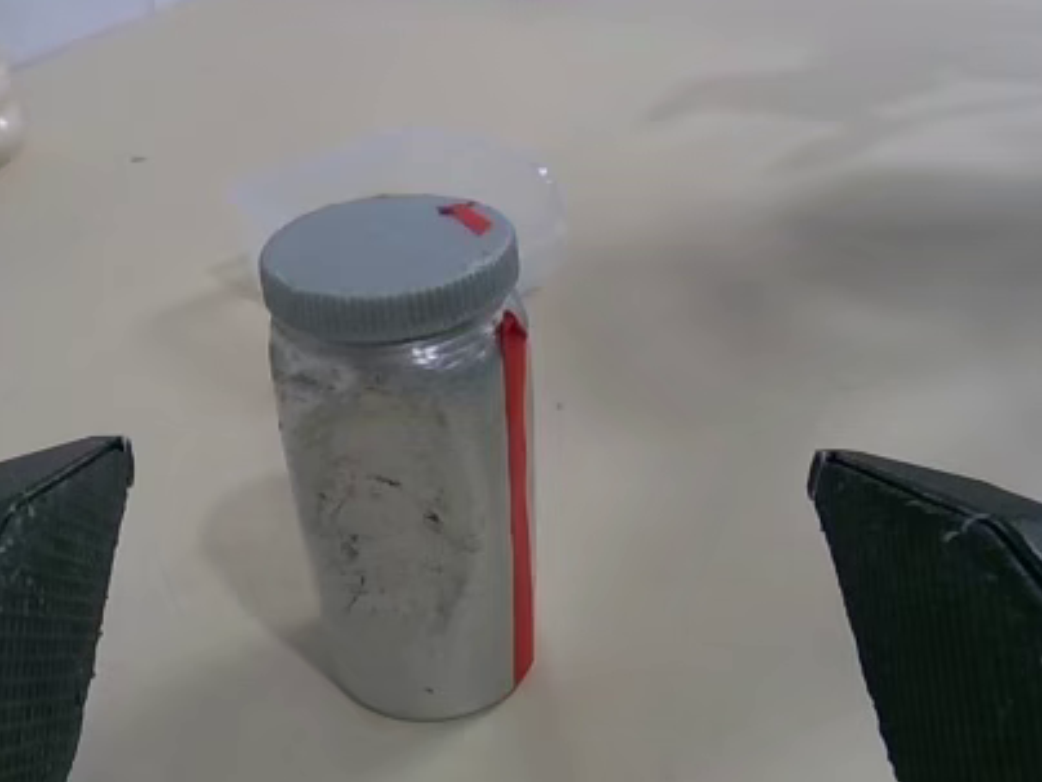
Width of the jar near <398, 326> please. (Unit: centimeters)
4.4cm
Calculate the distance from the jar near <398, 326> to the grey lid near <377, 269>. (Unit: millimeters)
11mm
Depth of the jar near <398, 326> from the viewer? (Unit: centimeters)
16.5cm
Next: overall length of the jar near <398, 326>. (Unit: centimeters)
10.3cm
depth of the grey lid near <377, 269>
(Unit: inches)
6.7in
